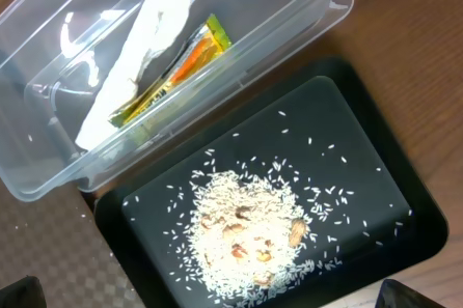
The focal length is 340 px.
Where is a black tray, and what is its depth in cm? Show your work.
Position in the image: (318, 105)
Edge pixels: (141, 298), (397, 143)
Size in pixels = √((397 − 141)² + (298 − 143)²) = 299 px
Real size ≈ 28.4 cm
Depth = focal length × real size ÷ size in pixels = 340 × 28.4 ÷ 299 = 32.3 cm
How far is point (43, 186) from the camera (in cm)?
26.6
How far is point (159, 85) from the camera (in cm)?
30.8
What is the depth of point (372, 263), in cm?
30.8
